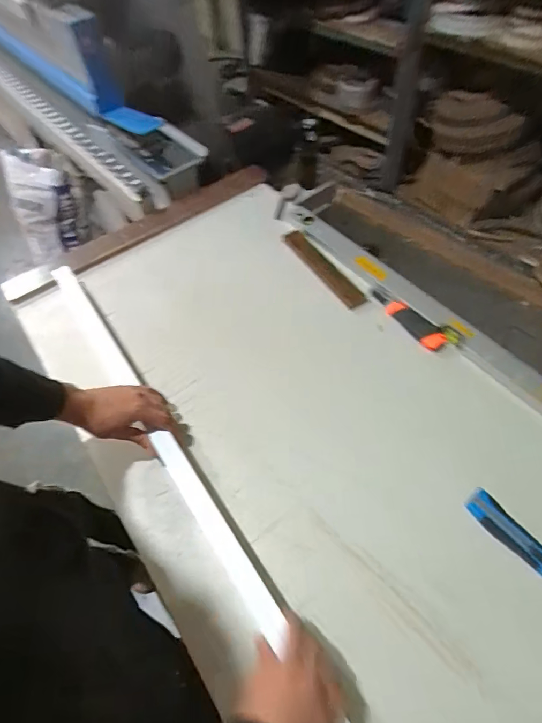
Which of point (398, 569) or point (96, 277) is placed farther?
point (96, 277)

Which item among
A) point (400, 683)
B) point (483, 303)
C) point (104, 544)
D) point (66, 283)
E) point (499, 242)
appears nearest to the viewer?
point (400, 683)

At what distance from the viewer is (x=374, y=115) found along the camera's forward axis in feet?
6.363

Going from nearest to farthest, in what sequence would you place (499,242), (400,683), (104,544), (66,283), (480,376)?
(400,683) < (104,544) < (480,376) < (66,283) < (499,242)

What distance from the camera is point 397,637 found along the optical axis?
519 millimetres

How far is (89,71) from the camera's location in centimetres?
106.0

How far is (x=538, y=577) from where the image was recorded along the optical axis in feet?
1.724

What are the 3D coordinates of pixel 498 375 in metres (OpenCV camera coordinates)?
(0.382, 0.024, 0.673)

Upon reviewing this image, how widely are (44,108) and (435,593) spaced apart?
1608 mm

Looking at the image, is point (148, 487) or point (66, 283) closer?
point (148, 487)

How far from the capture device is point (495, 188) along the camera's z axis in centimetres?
190.6

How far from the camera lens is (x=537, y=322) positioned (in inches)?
68.41

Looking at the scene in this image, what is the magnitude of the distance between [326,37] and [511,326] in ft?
5.566

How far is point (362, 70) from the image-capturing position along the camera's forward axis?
2.216m

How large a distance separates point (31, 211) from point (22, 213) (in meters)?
0.046

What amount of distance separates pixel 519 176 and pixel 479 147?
0.748ft

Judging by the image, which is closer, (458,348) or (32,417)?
(32,417)

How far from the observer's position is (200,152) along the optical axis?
108.9cm

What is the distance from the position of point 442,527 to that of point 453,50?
1986mm

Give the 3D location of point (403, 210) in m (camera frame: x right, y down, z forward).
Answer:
(0.673, -0.768, 2.034)

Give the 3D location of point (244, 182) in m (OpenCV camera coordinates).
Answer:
(-0.068, -0.456, 1.024)

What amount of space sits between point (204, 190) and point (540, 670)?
1092 mm

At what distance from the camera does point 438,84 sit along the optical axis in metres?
1.806
